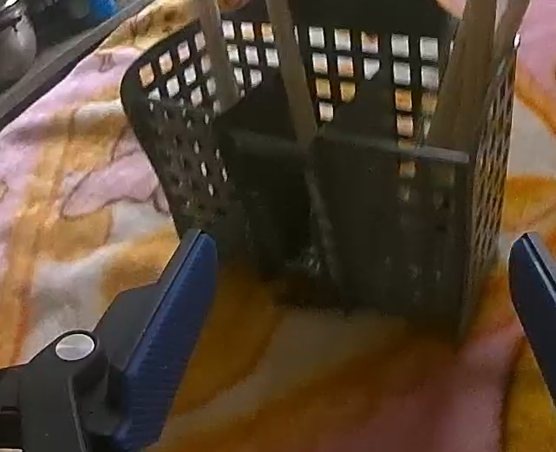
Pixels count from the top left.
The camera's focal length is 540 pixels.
Input: Which is more close to camera, pixel (227, 338) or pixel (65, 289)?
Output: Pixel (227, 338) is closer to the camera.
Input: What's the distance from my viewpoint to pixel (539, 421)?
Output: Approximately 20 cm.
Input: What's the range from the camera to pixel (145, 430)?
Output: Maybe 8 cm.
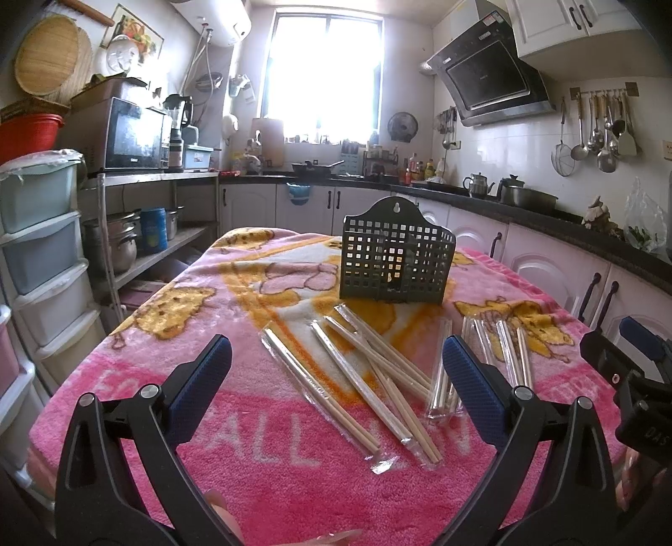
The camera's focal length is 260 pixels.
Input: Which is more close to camera, pixel (530, 295) or pixel (153, 103)?
Output: Pixel (530, 295) is closer to the camera.
Input: What's the distance from my viewpoint to pixel (516, 125)?
Output: Approximately 108 cm.
Input: What's the range from the camera to pixel (316, 283)?
Output: Maybe 46 cm.
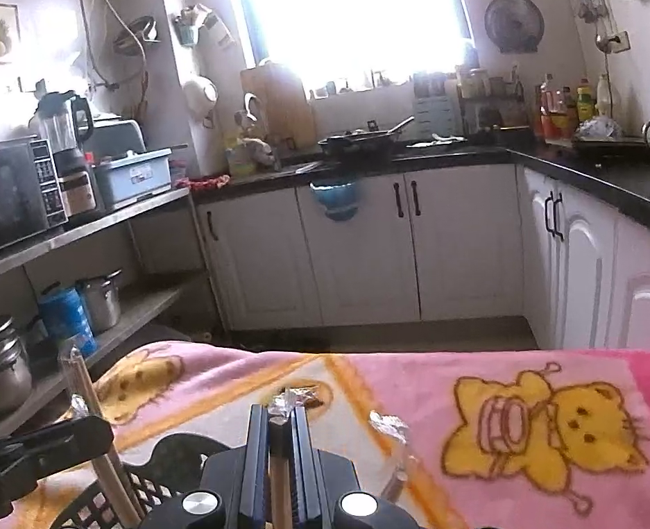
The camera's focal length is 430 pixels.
Input: Which is more close to camera, pixel (446, 207) or pixel (386, 116)?
Output: Pixel (446, 207) is closer to the camera.
Input: What's the distance from my viewpoint to pixel (202, 241)?
Output: Approximately 170 cm.
Input: What's the range from the camera to pixel (236, 46)?
Output: Maybe 198 cm.
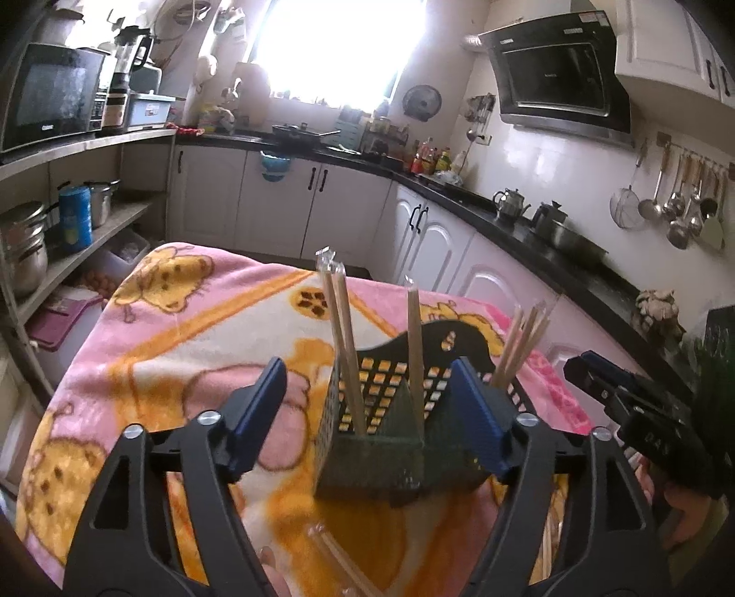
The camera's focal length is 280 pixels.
Input: Which is more close to camera, pixel (388, 333) or pixel (339, 233)?
Output: Pixel (388, 333) is closer to the camera.
Input: What's the distance from my viewpoint to pixel (400, 406)?
Output: Approximately 22 cm.
Input: What's the range from the camera to pixel (395, 471)?
Output: Maybe 19 cm.
